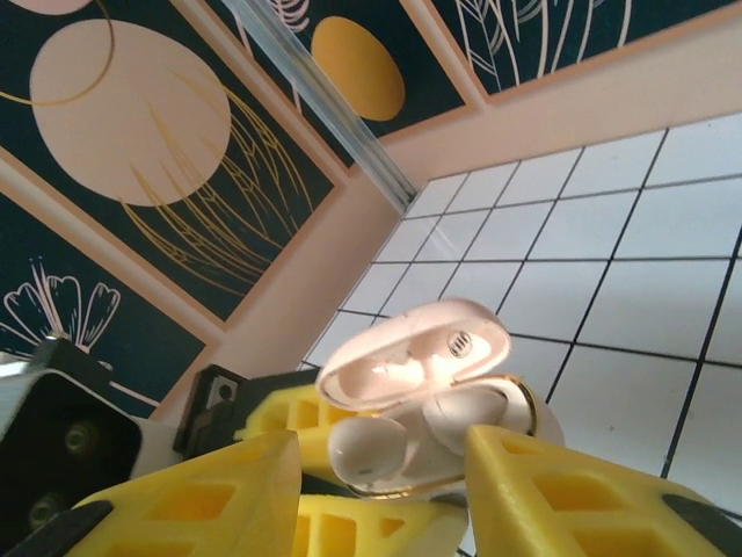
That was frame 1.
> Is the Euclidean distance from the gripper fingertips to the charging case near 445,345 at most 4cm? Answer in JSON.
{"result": true}
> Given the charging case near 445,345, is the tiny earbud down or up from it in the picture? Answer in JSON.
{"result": "down"}
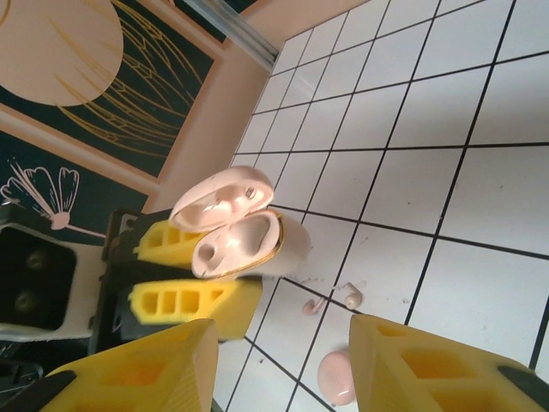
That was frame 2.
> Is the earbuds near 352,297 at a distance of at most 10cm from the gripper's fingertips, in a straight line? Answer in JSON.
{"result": false}
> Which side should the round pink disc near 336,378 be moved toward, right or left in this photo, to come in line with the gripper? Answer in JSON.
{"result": "left"}
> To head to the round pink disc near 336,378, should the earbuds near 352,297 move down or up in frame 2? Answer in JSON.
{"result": "down"}
